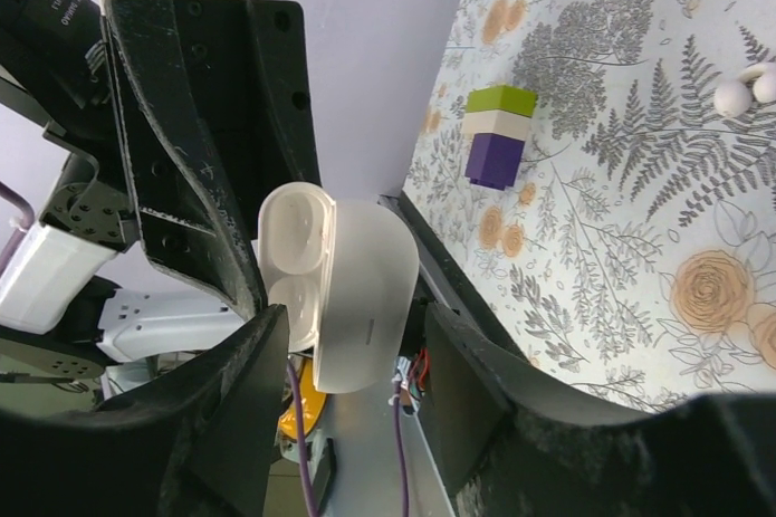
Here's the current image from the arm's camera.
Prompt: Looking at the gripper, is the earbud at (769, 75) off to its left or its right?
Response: Right

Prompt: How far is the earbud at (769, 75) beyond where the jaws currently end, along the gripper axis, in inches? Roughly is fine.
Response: 4 in

